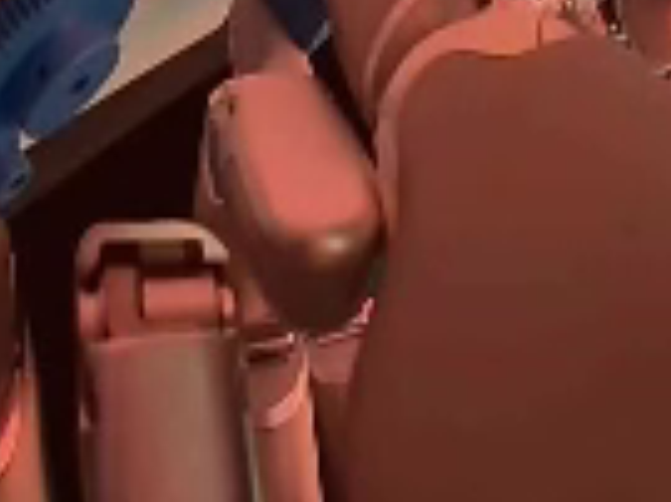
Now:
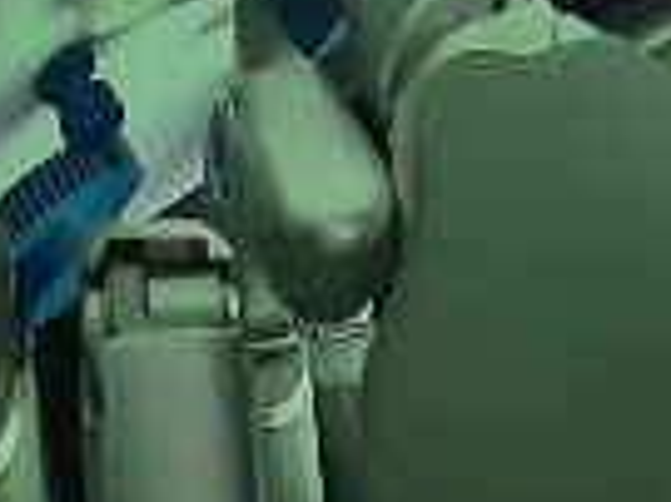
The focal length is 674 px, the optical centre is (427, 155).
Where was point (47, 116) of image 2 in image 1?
out of view
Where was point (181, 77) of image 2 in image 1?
out of view
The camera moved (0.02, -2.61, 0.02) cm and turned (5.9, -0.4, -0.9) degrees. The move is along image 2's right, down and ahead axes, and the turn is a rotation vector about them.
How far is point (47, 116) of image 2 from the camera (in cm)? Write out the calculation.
Same point in image 1: out of view, so can't triangulate
Estimated depth ≈ 13.9 cm
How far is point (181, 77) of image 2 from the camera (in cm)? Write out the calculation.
Same point in image 1: out of view, so can't triangulate
Estimated depth ≈ 19.0 cm
